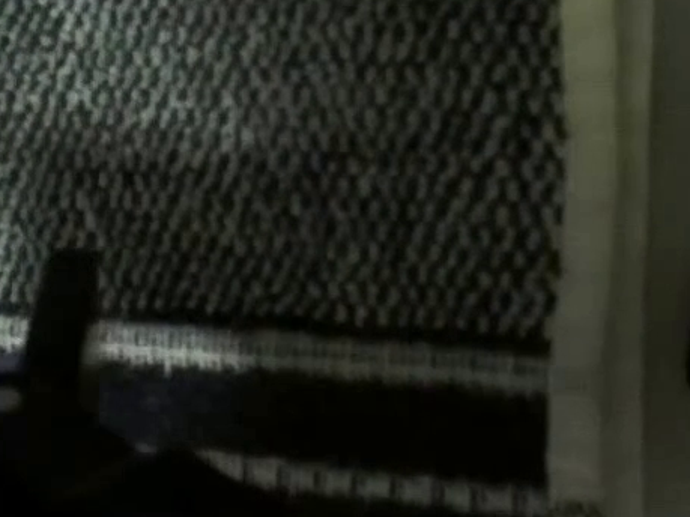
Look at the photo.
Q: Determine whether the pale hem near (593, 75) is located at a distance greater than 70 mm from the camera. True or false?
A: True.
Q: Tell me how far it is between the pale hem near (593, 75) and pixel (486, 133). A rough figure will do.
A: Around 16 mm.
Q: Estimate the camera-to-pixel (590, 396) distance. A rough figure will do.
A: Around 166 mm.
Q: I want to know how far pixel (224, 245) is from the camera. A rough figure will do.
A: Around 175 mm.
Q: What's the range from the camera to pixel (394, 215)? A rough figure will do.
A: Around 166 mm.
